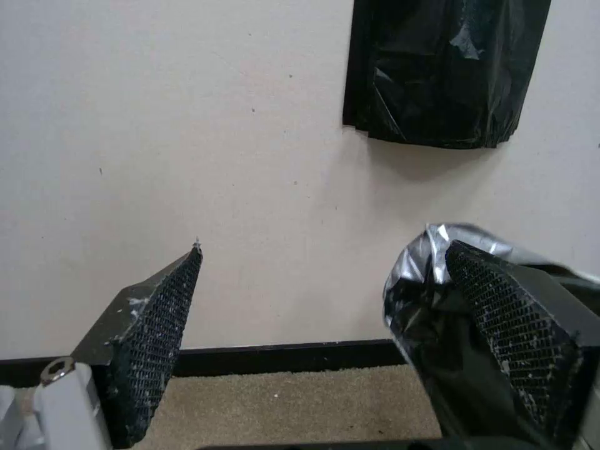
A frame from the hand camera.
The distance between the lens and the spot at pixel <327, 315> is 649 mm.
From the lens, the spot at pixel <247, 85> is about 492 mm away.
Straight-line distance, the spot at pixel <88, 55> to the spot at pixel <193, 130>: 169 mm.
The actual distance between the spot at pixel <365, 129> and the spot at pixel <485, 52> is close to 189 mm.
